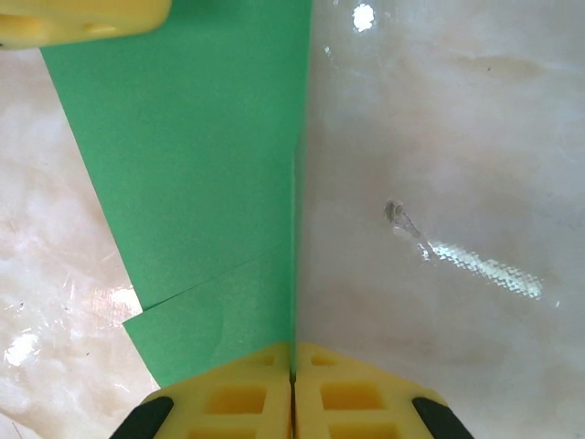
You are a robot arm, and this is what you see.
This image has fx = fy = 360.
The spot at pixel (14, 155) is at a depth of 11.2cm.
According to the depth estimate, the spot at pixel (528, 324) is 9.8cm from the camera.
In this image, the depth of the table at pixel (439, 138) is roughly 9.7cm.
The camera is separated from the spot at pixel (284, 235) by 10.3cm.
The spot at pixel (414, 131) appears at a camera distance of 9.7cm.
